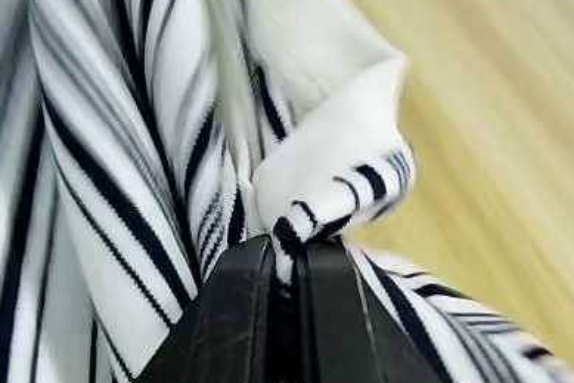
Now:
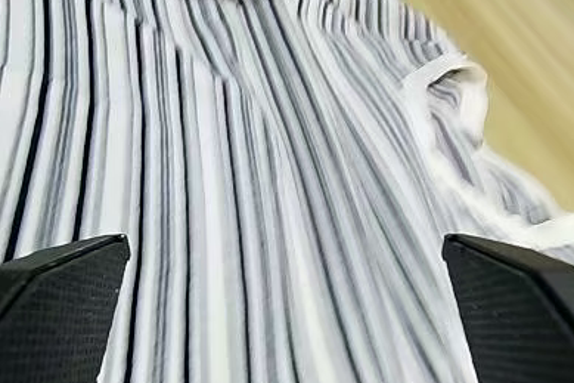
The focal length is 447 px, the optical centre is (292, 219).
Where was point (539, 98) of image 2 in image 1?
[509, 71]
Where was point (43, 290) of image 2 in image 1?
on the gripper
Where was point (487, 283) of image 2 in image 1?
on the gripper
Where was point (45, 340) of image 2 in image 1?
on the gripper
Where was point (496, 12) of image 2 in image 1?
out of view
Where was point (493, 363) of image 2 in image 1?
on the gripper
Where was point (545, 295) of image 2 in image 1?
on the gripper
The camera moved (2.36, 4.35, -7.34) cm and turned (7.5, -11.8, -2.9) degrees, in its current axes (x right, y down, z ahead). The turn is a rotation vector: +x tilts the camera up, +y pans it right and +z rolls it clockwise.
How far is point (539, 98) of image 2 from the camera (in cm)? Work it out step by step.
Match in image 1: (509, 71)
Lens distortion: small
Corrected for the turn = (509, 71) rotated by (-7.5, 11.8, 2.9) degrees = (634, 133)
Disparity in x = 634 - 539 = 95 px
Pixels from centre = 634 - 292 = 342 px
Depth = (focal length * move right - pixels from centre * move ahead) / disparity = (447 * 2.36 - 342 * (-7.34)) / 95 = (1054.92 - (-2510.28)) / 95 = 3565.2 / 95 = 37.5 cm
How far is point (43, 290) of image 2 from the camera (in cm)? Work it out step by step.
Match in image 1: it moves with the camera, so can't triangulate
Estimated depth ≈ 7.0 cm
